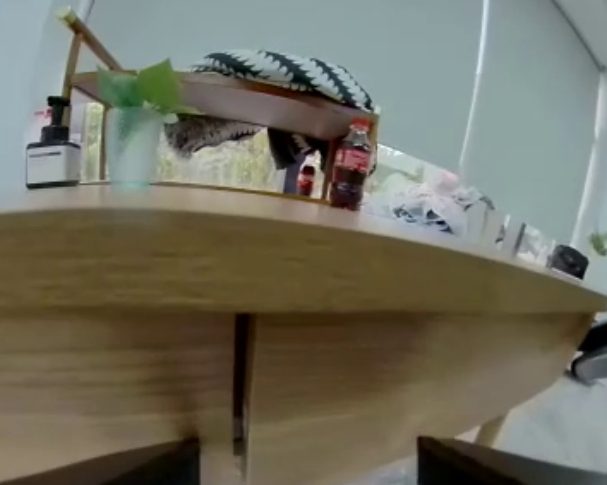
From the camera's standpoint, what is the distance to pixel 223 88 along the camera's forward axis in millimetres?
504

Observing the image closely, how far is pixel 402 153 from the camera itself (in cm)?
115.6

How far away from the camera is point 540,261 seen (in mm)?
1738

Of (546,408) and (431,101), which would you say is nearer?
(546,408)

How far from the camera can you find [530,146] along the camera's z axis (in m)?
1.37

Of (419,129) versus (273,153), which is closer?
(273,153)

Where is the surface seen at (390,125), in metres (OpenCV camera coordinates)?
(0.362, -0.519, 1.110)

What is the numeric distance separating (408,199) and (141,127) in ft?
3.96

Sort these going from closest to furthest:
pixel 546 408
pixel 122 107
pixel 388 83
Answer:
pixel 122 107, pixel 546 408, pixel 388 83

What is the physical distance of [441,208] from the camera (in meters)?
1.11

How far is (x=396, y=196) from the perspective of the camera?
1380mm

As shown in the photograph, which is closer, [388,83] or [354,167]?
[354,167]

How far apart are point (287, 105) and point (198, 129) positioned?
1.003ft

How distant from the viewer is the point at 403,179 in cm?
148.0

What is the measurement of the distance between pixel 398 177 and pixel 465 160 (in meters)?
0.38

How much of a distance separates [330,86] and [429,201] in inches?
33.49

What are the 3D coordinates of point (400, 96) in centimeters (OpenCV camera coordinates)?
(40.6, -65.7, 109.3)

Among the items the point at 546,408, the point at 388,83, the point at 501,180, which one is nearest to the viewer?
the point at 546,408

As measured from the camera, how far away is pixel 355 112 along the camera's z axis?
1.884 feet

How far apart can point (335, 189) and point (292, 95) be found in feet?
0.76

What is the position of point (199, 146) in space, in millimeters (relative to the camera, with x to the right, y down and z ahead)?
(-304, -295, 770)

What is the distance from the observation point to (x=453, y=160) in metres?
1.23

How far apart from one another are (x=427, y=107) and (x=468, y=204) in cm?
48.9
